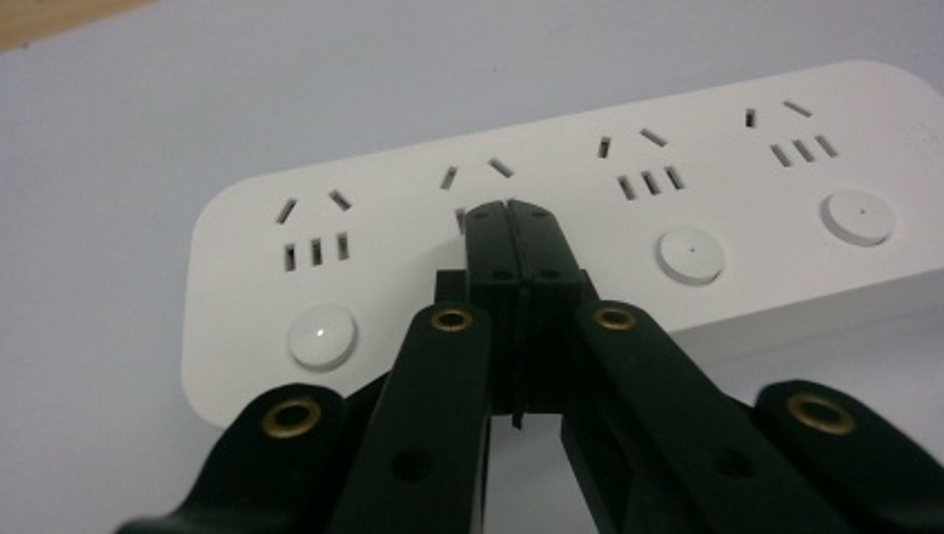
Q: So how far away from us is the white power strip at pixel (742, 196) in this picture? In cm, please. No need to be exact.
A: 12 centimetres
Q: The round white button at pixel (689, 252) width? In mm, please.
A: 15 millimetres
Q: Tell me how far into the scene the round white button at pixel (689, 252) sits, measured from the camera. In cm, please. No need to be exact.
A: 11 centimetres
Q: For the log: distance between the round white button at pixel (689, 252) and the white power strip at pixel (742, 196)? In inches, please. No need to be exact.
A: 1 inch
